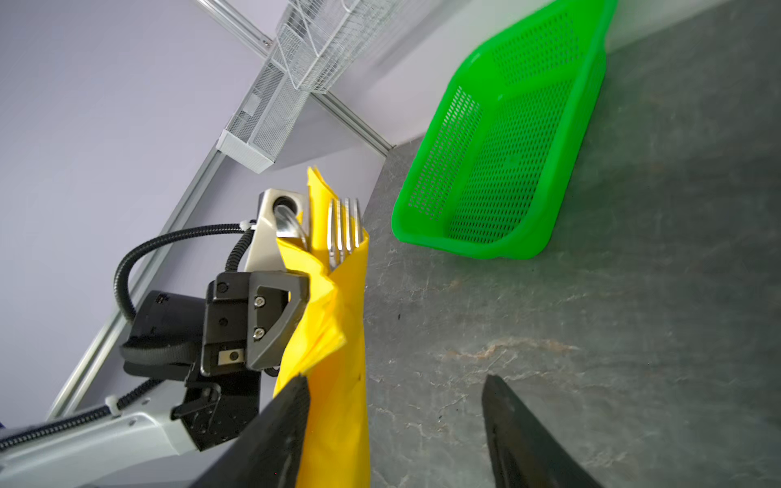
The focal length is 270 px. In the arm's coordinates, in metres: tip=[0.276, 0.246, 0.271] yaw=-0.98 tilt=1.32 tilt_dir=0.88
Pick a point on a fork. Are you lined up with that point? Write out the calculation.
Fork: pixel (345, 241)
Where the gripper would land if lowered straight down: (624, 446)
Gap right in the image ≈ -0.036 m
Gap up in the image ≈ 0.083 m
Image right, in the arm's axes = (cos(yaw), sin(yaw)) = (cos(-0.98), sin(-0.98)) = (0.557, -0.830)
Image up, in the arm's axes = (-sin(yaw), cos(yaw)) = (0.830, 0.557)
Move = gap right · image right + gap up · image up = -0.036 · (0.557, -0.830) + 0.083 · (0.830, 0.557) = (0.049, 0.076) m
Goal = tip + move = (0.276, 0.246) + (0.049, 0.076) = (0.325, 0.322) m
Length of the move = √(0.049² + 0.076²) = 0.090 m
Lined up (within 0.02 m)? 0.090 ≥ 0.02, so no
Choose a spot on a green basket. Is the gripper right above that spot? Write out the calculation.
Green basket: pixel (481, 195)
Where the gripper would land if lowered straight down: (624, 446)
Gap right in the image ≈ -0.049 m
Gap up in the image ≈ 0.331 m
Image right, in the arm's axes = (cos(yaw), sin(yaw)) = (cos(-0.98), sin(-0.98)) = (0.557, -0.830)
Image up, in the arm's axes = (-sin(yaw), cos(yaw)) = (0.830, 0.557)
Move = gap right · image right + gap up · image up = -0.049 · (0.557, -0.830) + 0.331 · (0.830, 0.557) = (0.247, 0.225) m
Goal = tip + move = (0.276, 0.246) + (0.247, 0.225) = (0.523, 0.471) m
Length of the move = √(0.247² + 0.225²) = 0.334 m
Lined up (within 0.02 m)? 0.334 ≥ 0.02, so no
